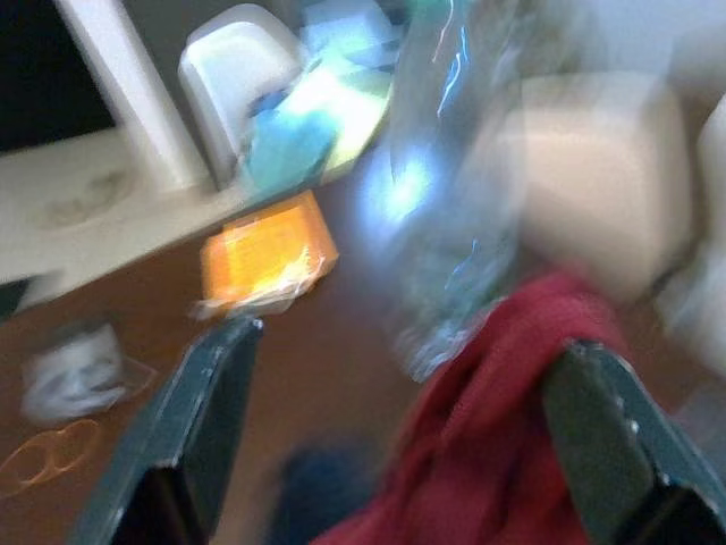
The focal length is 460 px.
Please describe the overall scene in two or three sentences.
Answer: The photograph is a blurred view of a brown surface seen between the two dark jaws of a gripper, with a red cloth between them. An orange packet, a clear plastic-like item and a small pale packet lie on the surface. Further back there are pale, rounded objects and some blue and yellow items.
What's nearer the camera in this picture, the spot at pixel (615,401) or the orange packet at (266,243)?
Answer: spot at pixel (615,401)
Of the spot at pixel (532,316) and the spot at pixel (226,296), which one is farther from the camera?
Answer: spot at pixel (226,296)
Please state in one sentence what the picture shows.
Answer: The picture shows a gripper with a red cloth between its jaws above a cluttered brown surface, blurred by motion.
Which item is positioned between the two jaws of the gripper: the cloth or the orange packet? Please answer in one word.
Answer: Cloth
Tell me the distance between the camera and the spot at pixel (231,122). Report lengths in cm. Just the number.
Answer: 104
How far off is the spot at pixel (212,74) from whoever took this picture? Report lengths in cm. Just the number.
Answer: 101
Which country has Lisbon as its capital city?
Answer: Portugal
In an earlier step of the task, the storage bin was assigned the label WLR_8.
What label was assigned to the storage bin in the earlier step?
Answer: WLR_8
